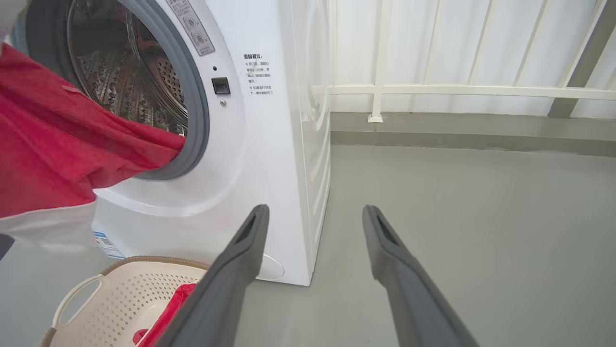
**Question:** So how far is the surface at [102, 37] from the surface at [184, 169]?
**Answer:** roughly 360 mm

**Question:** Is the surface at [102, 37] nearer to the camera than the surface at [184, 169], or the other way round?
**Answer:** the surface at [184, 169]

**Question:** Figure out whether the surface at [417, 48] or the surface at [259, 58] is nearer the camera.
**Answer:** the surface at [259, 58]

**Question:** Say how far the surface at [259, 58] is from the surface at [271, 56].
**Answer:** roughly 14 mm

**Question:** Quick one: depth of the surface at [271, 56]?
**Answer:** roughly 254 mm

